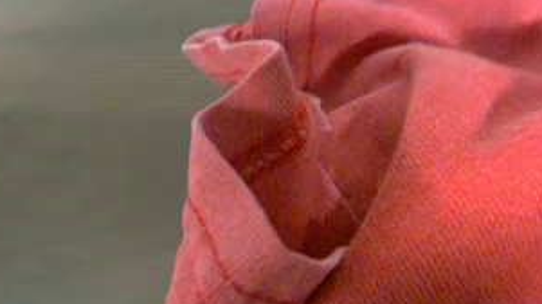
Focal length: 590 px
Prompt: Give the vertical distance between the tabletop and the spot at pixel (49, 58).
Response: 0.0 in

